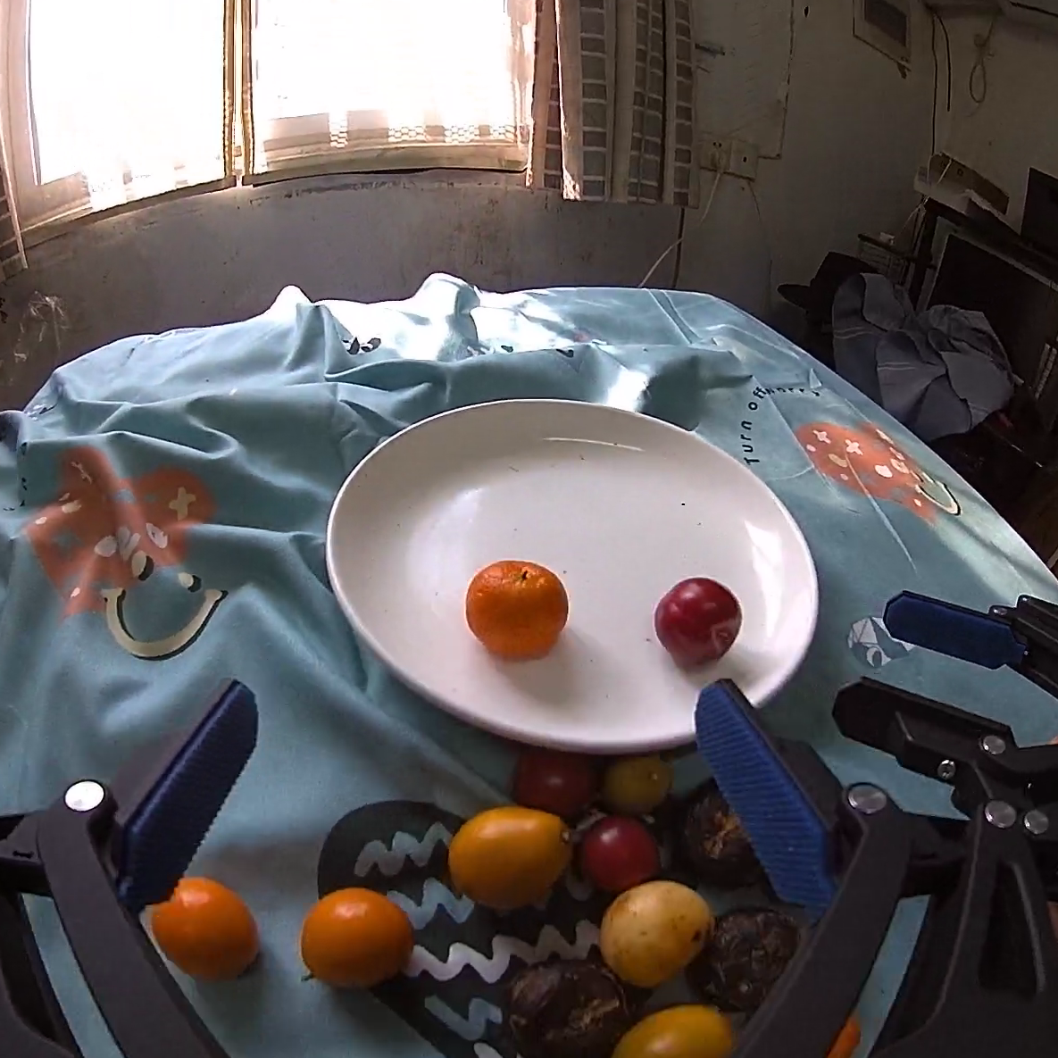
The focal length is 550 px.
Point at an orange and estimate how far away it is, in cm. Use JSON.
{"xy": [516, 602], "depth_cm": 22.7}
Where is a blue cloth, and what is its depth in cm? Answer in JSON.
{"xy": [169, 478], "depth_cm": 30.0}
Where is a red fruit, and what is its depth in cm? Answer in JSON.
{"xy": [699, 614], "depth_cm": 22.6}
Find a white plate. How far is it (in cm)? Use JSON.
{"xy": [630, 505], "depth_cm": 33.0}
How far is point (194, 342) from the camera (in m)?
0.527
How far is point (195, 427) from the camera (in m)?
0.327
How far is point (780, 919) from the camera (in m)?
0.136
